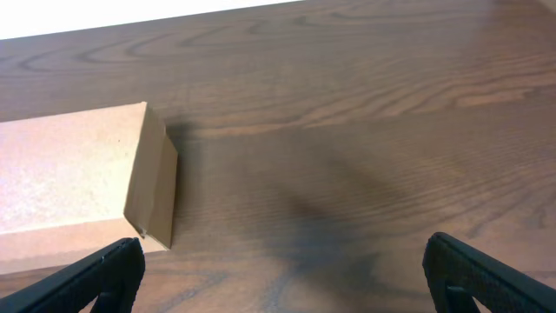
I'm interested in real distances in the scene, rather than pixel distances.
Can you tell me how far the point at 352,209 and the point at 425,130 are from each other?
15.8 cm

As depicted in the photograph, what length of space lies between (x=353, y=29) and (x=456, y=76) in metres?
0.20

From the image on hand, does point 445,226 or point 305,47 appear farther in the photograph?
point 305,47

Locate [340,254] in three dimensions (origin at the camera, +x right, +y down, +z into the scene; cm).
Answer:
(6.9, 10.4, 29.5)

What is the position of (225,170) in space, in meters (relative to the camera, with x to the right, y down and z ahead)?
(-0.064, 0.020, 0.364)

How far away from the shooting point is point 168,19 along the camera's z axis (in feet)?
1.92

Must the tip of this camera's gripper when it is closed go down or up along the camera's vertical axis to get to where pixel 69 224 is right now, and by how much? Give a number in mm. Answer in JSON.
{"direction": "down", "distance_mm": 22}

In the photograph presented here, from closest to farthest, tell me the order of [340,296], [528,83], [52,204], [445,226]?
1. [52,204]
2. [340,296]
3. [445,226]
4. [528,83]

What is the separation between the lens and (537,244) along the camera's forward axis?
28.6 centimetres

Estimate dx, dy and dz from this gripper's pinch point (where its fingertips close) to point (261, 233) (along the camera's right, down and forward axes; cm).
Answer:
(-1.6, 5.2, 21.9)

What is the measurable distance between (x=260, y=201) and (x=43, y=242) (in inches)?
8.18

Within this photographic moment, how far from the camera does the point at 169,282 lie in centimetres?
29.1

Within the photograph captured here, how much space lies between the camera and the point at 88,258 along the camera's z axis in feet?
0.25

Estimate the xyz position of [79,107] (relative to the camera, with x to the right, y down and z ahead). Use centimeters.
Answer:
(-31.6, -7.7, 45.1)

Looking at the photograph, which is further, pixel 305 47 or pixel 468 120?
pixel 305 47

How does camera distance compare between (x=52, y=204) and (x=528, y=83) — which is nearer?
(x=52, y=204)

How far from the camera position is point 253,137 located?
0.39 metres

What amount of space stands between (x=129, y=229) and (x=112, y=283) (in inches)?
7.14

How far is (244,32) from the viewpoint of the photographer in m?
0.54

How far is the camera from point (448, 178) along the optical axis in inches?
13.21

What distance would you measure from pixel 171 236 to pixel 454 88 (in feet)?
1.45

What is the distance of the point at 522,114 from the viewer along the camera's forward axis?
0.38m

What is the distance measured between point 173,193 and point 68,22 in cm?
48.2

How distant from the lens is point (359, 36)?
20.03 inches

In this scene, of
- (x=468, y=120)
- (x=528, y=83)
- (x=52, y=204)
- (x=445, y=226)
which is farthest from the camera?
(x=528, y=83)

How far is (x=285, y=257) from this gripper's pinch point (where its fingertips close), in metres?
0.22

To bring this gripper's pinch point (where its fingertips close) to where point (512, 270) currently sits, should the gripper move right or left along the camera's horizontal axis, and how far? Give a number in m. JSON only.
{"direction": "right", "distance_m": 0.056}
